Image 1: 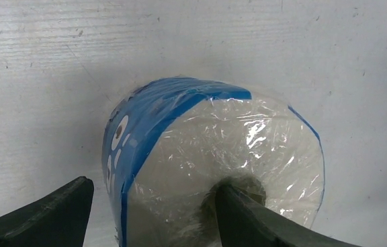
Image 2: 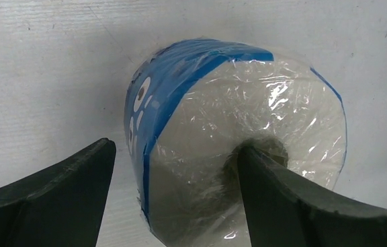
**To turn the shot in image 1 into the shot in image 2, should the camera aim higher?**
no

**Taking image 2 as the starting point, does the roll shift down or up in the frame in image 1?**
down

